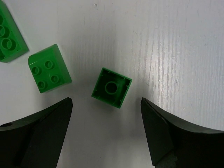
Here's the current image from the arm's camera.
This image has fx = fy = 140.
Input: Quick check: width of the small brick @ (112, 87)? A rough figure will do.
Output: Approximately 31 mm
